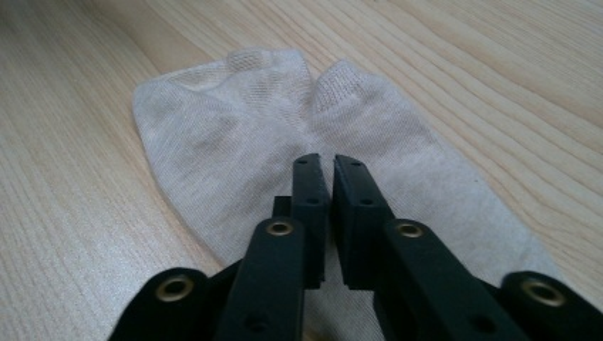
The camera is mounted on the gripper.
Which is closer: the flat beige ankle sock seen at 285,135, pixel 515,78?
The flat beige ankle sock seen at 285,135
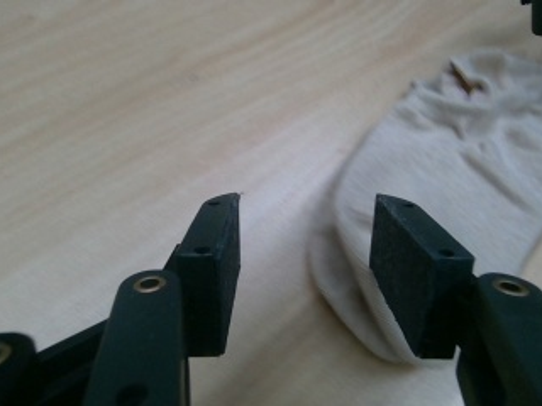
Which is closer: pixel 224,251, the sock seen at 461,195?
Pixel 224,251
